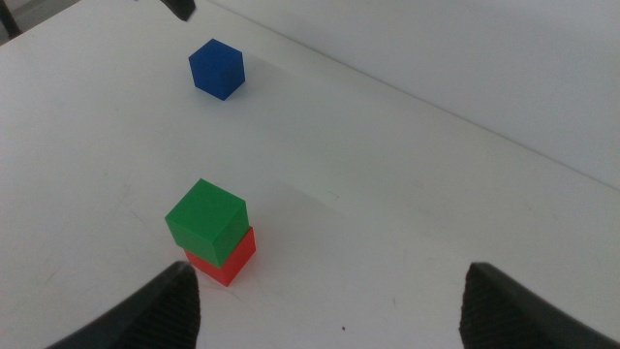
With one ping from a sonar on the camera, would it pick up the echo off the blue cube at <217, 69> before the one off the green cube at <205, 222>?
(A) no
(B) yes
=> A
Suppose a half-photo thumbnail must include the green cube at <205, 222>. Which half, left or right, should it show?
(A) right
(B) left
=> B
